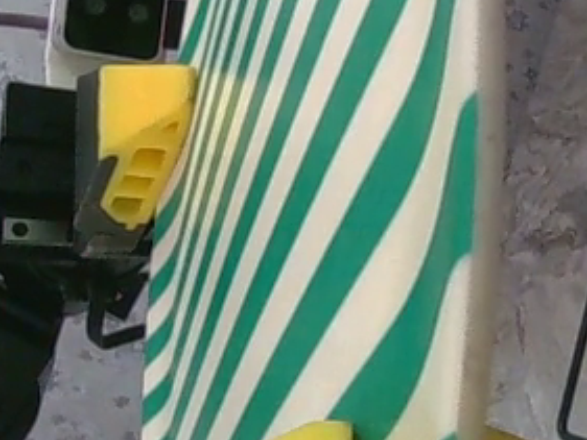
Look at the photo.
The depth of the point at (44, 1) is 0.772 m.
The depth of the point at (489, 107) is 0.064 m.
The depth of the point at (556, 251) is 0.681 m.
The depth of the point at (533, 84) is 0.888 m.
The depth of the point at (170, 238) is 0.274 m.
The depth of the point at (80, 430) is 0.776 m.
